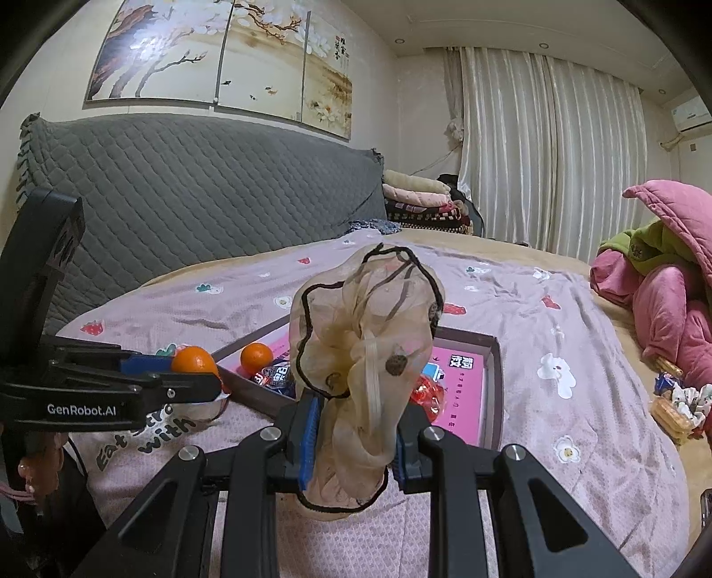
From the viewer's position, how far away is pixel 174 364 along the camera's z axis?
5.99 inches

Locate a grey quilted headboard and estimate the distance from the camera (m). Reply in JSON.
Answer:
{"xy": [200, 209], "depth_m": 0.761}

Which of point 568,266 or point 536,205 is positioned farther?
point 536,205

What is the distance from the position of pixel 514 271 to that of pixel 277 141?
1090 mm

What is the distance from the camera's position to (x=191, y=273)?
66.7 centimetres

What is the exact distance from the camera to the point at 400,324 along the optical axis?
90mm

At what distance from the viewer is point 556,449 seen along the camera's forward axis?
187mm

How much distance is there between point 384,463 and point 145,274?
32.97 inches

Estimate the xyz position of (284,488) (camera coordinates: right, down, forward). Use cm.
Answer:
(-2.0, 5.1, 6.5)

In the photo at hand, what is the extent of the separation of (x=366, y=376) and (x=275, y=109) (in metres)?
1.593

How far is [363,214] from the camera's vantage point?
1.666m

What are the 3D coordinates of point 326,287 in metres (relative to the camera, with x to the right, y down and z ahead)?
(-0.010, -0.009, 0.101)

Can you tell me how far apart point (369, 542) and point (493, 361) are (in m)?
0.264

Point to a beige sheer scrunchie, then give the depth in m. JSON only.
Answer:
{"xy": [363, 356], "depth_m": 0.085}

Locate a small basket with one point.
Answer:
(674, 411)

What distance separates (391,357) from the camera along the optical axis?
0.273 ft

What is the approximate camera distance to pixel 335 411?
9.1 cm

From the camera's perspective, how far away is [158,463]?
0.168 metres

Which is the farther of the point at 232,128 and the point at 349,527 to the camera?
the point at 232,128

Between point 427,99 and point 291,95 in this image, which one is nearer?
point 291,95
